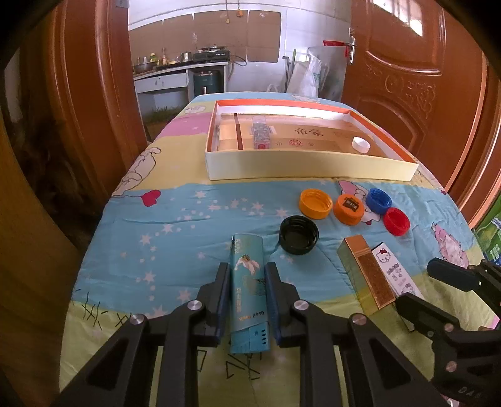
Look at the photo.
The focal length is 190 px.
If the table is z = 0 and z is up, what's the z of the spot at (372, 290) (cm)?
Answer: About 1.6 cm.
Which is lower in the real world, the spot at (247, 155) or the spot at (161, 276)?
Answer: The spot at (161, 276).
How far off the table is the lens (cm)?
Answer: About 12.0 cm.
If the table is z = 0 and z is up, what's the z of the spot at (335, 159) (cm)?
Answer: About 2.5 cm.
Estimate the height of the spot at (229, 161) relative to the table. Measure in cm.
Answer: About 2.1 cm.
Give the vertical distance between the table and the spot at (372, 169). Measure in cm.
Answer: About 1.7 cm.
